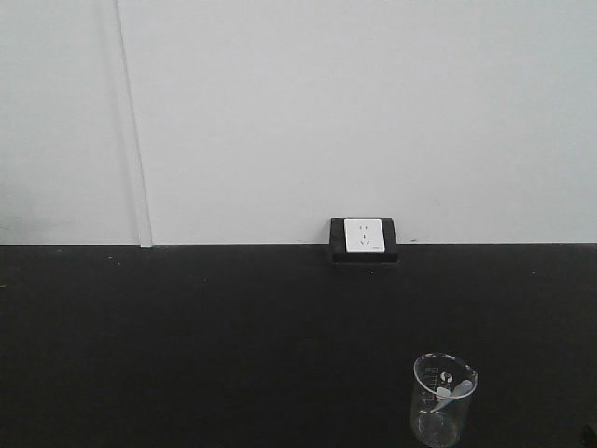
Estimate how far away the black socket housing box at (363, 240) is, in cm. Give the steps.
True span ≈ 10.8 cm
Edges: (363, 217), (363, 263)
Apparent span = 263 - 217 = 46 px
Focal length ≈ 470 px
Distance from the camera = focal length × true span / apparent span = 470 × 10.8 / 46 = 110.3 cm
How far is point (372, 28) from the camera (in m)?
0.915
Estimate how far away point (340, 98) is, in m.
0.966
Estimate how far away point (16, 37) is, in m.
0.895
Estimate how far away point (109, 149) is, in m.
1.012
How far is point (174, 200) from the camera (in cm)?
105.4
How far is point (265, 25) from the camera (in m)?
0.904
